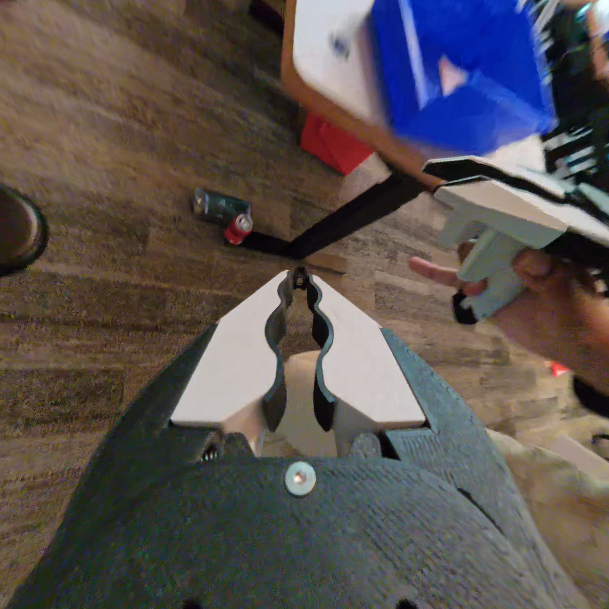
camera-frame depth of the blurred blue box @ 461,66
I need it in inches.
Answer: 19.3
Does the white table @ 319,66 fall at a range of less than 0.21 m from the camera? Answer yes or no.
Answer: No
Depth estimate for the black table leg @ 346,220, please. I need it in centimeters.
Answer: 74.2
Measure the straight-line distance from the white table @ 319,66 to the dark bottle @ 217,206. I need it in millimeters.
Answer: 719
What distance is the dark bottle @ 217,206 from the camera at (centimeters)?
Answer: 93.1
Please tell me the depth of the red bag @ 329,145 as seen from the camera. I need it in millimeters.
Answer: 1120
